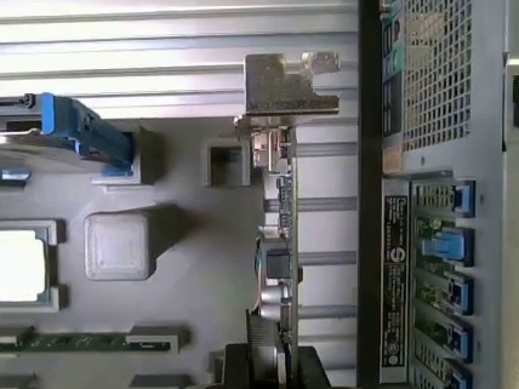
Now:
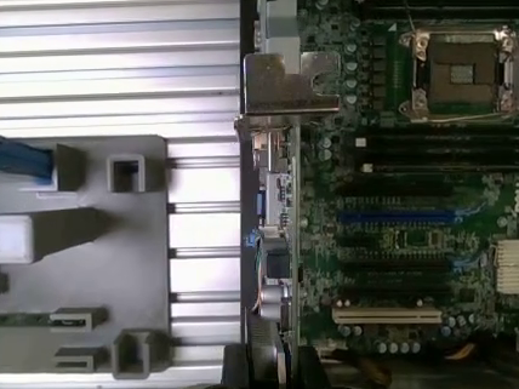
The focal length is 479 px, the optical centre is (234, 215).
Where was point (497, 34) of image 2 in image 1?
out of view
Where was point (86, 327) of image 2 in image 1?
[171, 352]
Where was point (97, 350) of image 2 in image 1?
[181, 379]
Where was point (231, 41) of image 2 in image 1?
[347, 4]
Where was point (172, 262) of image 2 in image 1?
hidden
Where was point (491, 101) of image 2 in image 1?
out of view
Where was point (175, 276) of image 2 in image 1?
hidden
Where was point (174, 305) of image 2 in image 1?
hidden
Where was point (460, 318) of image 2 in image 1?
out of view
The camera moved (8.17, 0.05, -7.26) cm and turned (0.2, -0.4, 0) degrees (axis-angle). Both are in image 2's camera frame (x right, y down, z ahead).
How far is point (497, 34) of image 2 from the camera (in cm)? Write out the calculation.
In image 1: out of view, so can't triangulate
Depth ~ 38.3 cm
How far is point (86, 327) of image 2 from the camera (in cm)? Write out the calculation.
In image 1: (171, 352)
Lens distortion: small
With the camera's turn undone = (171, 352) rotated by (-0.2, 0.4, 0) degrees = (174, 354)
Parallax in x = 174 - 86 = 88 px
Pixels from centre = 174 - 234 = -60 px
Depth = (focal length * move right - pixels from centre * move ahead) / parallax = (479 * 8.17 - (-60) * (-7.26)) / 88 = (3913.43 - 435.6) / 88 = 3477.83 / 88 = 39.5 cm
